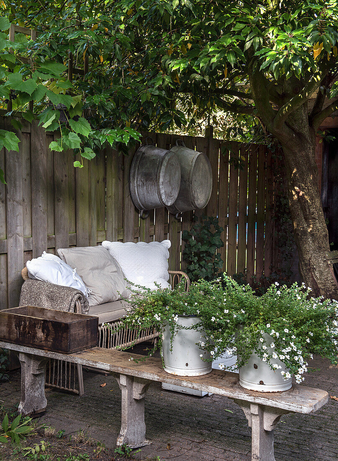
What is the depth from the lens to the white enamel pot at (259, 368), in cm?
190.5
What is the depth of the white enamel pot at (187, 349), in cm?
209.6
